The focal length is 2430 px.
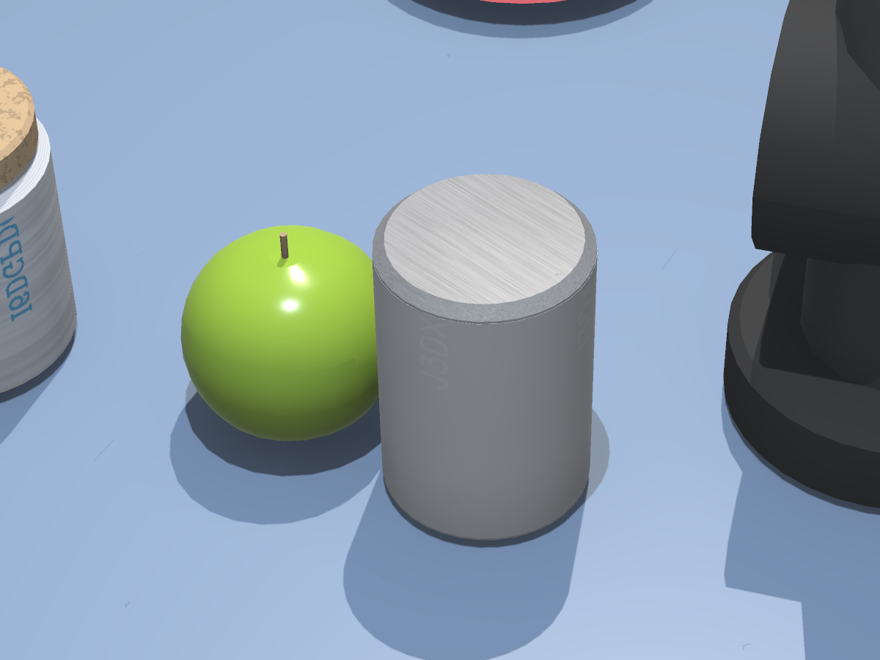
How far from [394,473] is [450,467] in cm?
3.2

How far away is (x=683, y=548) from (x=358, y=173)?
0.240 meters

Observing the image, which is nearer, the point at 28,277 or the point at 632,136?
the point at 28,277

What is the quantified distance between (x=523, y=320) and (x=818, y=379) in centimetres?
13.3

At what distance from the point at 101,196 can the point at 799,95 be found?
13.03 inches

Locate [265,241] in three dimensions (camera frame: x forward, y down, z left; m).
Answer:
(0.856, -0.031, 0.062)

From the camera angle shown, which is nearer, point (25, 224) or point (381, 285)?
point (381, 285)

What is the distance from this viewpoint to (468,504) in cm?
82.9

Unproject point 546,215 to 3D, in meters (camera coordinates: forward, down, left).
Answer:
(0.803, -0.038, -0.035)

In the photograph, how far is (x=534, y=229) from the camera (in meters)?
0.798

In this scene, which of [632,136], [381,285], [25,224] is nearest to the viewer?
[381,285]

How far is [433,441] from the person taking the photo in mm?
814

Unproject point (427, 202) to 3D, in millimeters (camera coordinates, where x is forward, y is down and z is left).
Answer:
(809, -42, 4)

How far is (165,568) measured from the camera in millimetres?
838

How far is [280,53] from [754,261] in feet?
0.788

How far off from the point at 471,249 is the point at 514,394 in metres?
0.049

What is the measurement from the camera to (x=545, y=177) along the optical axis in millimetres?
993

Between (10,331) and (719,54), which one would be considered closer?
(10,331)

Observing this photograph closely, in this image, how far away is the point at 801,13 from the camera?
787 mm

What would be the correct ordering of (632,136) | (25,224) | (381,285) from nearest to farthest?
(381,285) < (25,224) < (632,136)

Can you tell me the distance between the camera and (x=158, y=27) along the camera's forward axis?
107.6 cm

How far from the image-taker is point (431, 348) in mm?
785

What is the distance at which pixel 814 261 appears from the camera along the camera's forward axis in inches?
33.22
